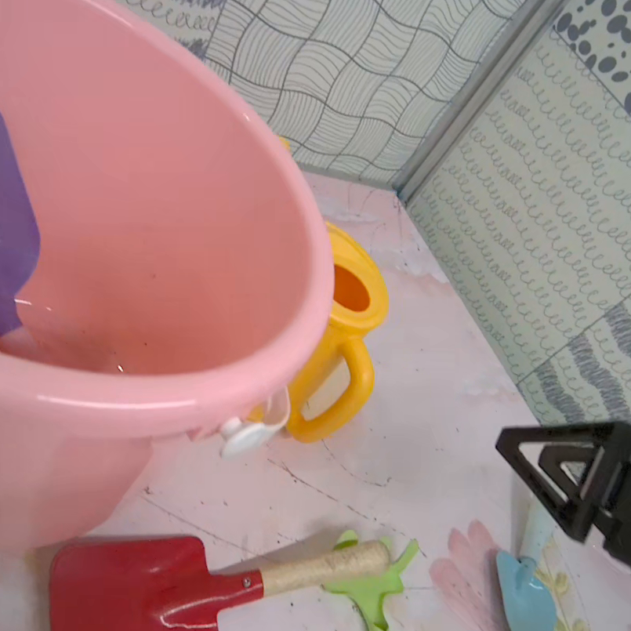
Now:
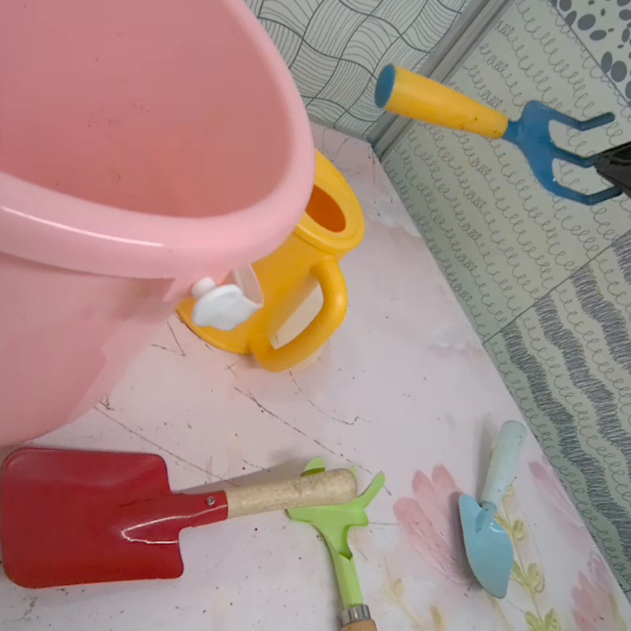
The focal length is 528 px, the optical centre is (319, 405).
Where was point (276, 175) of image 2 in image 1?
[298, 299]
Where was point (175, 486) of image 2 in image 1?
[212, 567]
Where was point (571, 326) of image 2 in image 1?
[608, 365]
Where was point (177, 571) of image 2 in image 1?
out of view
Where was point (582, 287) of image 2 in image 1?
[617, 325]
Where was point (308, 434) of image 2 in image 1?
[341, 500]
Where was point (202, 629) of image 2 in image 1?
out of view
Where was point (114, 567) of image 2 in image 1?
out of view
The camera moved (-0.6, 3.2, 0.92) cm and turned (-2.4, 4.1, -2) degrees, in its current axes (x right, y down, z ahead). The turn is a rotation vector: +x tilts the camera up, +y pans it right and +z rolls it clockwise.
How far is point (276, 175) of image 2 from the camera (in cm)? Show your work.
In image 1: (298, 299)
Lens distortion: small, but non-square pixels can throw off triangulation
Estimated depth: about 21.2 cm
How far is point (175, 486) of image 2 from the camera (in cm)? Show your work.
In image 1: (212, 567)
Lens distortion: small, but non-square pixels can throw off triangulation
Estimated depth: about 31.8 cm
